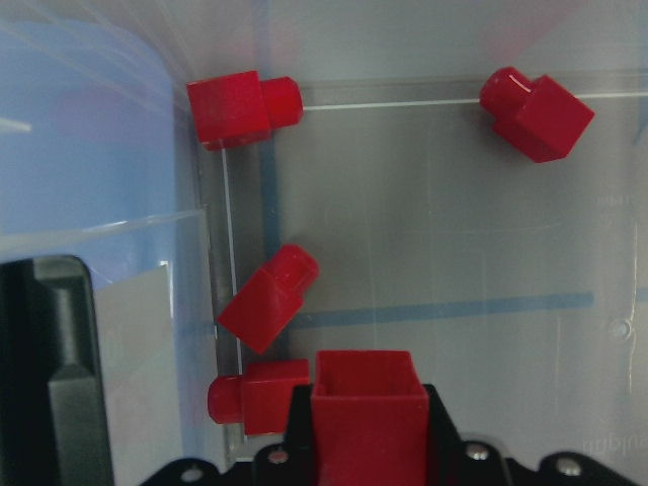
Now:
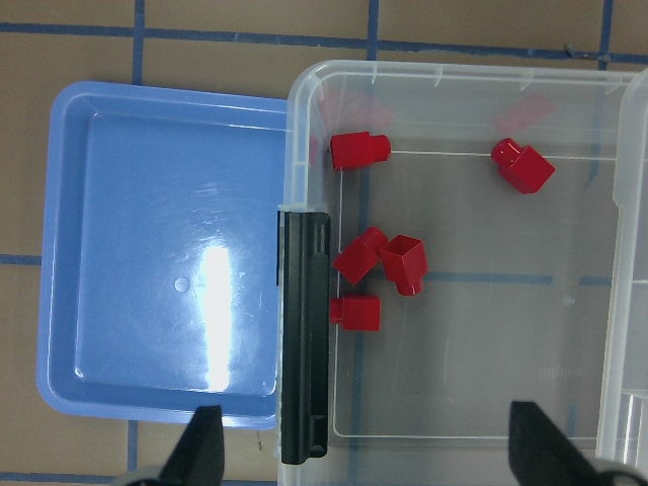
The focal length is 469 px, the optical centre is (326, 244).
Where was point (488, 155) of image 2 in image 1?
[476, 101]
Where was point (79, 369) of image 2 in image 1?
out of view
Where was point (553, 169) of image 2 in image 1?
[591, 115]
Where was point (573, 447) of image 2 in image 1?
on the gripper
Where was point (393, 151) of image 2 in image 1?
[309, 107]
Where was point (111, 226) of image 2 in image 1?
out of view
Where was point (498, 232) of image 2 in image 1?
[501, 230]
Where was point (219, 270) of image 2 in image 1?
hidden
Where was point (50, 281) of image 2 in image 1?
out of view
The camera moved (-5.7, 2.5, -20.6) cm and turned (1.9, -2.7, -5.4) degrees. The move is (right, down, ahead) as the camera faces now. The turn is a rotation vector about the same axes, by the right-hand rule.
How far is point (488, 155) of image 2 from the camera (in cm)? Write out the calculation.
Match in image 1: (476, 101)
Lens distortion: small
Corrected for the turn = (476, 101) rotated by (-1.9, 2.7, 5.4) degrees = (511, 131)
Disparity in y = 131 − 155 = -24 px
Pixels from centre = 131 − 244 = -113 px
Depth = (focal length × move down − pixels from centre × move ahead) ÷ disparity = (469 × 2.5 − (-113) × (-20.6)) ÷ (-24) = (1172.5 − 2327.8) ÷ (-24) = -1155.3 ÷ (-24) = 48.1 cm
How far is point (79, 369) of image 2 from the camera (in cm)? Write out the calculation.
Match in image 1: out of view, so can't triangulate
Depth by eye ≈ 49.6 cm
